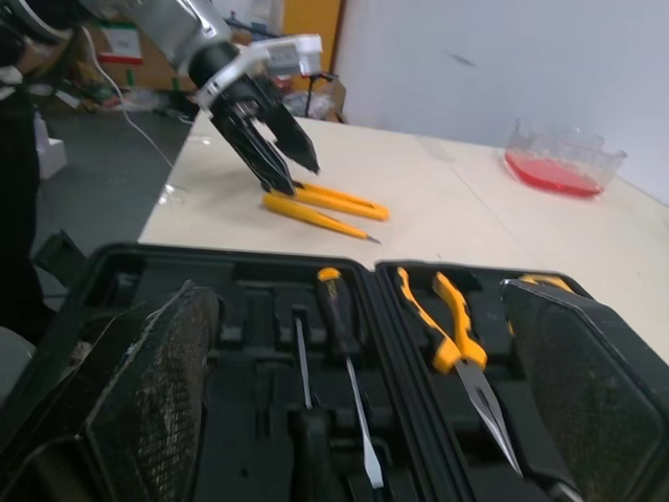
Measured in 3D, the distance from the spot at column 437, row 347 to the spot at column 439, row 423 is 5.5 centimetres.
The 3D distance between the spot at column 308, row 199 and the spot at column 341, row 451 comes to 29.3 centimetres.
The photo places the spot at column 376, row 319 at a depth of 27.0 centimetres.
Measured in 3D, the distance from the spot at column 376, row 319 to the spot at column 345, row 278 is 5.2 centimetres.
